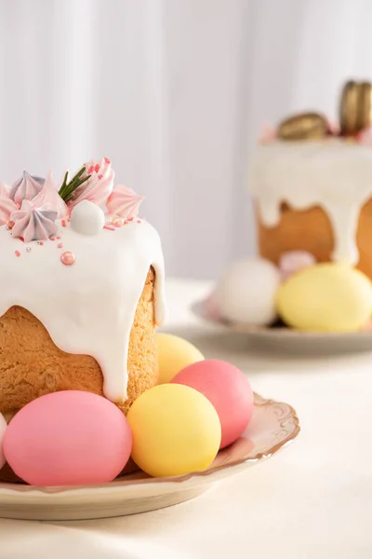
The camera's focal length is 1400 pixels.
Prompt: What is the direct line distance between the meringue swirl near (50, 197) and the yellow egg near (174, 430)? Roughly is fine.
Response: 13 centimetres.

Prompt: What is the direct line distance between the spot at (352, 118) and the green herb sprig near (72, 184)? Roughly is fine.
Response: 38 centimetres.

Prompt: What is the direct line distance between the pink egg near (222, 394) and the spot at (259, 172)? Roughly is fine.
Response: 37 centimetres.

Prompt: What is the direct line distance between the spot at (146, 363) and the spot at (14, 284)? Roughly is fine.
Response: 9 centimetres.

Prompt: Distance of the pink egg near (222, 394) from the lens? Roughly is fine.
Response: 68 centimetres.

